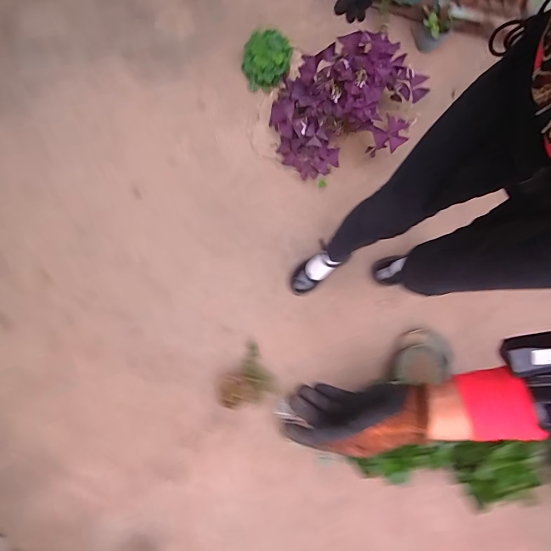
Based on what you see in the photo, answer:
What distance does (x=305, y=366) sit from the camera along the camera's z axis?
46.95 inches

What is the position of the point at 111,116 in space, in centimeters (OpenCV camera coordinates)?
(-58.1, -56.2, 123.5)

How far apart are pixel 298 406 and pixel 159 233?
0.940 meters

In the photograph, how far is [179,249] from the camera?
121.3 cm

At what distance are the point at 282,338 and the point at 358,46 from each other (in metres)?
0.973

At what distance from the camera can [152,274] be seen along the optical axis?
1.167 meters

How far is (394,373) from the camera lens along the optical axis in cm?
119.2

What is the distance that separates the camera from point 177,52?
4.176 ft

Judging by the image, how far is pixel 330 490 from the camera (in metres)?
1.158

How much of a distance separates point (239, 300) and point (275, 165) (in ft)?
1.696

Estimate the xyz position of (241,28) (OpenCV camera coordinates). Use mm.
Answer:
(-126, -906, 1284)

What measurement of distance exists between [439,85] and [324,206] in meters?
0.646

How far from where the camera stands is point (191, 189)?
1.267 meters

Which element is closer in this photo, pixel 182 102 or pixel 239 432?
pixel 239 432

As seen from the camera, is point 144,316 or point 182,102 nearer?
point 144,316

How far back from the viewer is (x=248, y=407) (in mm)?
1155

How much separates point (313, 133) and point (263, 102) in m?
0.260

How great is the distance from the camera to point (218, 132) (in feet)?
4.268

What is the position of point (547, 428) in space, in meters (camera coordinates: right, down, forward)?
(0.257, 0.144, 0.330)

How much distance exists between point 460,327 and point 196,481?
3.377 feet
